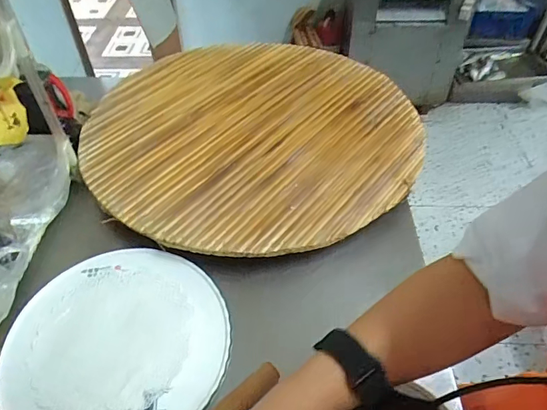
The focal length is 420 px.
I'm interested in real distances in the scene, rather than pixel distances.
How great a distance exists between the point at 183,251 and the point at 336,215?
0.228 m

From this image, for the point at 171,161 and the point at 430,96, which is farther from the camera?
the point at 430,96

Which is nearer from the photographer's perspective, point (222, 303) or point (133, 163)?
point (222, 303)

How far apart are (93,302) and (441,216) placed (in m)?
1.713

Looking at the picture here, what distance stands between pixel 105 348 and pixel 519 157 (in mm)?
2483

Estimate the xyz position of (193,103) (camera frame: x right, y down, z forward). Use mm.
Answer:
(-163, -206, 841)

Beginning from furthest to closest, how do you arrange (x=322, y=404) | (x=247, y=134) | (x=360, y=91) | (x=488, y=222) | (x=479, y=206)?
(x=479, y=206), (x=360, y=91), (x=247, y=134), (x=488, y=222), (x=322, y=404)

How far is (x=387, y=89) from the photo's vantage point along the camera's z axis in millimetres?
879

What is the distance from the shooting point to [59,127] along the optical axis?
67.0 cm

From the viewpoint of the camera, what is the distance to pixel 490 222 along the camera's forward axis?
1.069 feet

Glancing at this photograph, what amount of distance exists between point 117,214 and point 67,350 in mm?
203

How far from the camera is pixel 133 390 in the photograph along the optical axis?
47.9 centimetres

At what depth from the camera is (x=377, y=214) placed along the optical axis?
0.620 meters

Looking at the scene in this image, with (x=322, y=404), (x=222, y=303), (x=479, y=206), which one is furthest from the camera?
(x=479, y=206)

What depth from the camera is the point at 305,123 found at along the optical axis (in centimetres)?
77.9

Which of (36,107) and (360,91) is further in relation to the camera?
(360,91)

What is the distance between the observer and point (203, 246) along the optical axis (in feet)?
1.892

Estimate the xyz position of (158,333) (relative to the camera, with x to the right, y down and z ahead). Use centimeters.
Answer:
(-14.5, 16.2, 52.0)

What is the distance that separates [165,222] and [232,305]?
6.12 inches

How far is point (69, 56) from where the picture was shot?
1.199 m

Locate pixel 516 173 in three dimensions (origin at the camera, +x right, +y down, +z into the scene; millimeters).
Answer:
(1268, -163, 2234)

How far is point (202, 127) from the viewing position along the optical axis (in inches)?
30.86

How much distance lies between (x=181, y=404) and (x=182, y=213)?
0.856 ft
